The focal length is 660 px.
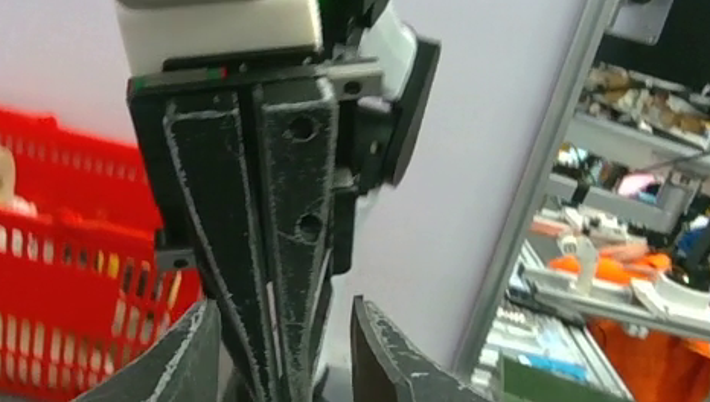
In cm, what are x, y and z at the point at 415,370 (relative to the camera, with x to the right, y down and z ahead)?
(0.9, 2.6, 10.0)

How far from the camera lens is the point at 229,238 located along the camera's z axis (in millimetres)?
199

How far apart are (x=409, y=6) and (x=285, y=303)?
696 mm

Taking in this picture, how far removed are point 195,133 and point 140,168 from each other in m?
0.739

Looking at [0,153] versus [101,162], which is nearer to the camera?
[0,153]

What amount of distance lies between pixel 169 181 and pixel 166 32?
51mm

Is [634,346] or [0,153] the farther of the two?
[634,346]

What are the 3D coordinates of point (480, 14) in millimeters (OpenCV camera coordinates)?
(152, -230, 841)

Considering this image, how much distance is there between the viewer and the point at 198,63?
7.70 inches

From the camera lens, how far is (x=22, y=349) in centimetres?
66.1

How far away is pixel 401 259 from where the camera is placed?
3.088 feet

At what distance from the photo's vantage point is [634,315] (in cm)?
138.7

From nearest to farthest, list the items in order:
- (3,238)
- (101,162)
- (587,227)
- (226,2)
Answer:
1. (226,2)
2. (3,238)
3. (101,162)
4. (587,227)

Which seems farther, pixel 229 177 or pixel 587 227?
pixel 587 227

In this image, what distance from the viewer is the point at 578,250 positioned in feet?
4.720

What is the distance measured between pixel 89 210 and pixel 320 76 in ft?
2.586

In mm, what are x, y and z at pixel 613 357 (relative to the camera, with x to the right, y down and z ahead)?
(548, 336, 1449)

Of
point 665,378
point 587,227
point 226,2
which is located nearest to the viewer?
point 226,2

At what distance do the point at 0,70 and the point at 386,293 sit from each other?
0.621 meters

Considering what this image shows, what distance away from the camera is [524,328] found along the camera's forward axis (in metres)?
1.240

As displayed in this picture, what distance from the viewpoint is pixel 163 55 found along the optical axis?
0.192 meters

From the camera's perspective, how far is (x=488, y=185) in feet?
2.974

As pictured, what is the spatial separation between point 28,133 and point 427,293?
1.968ft
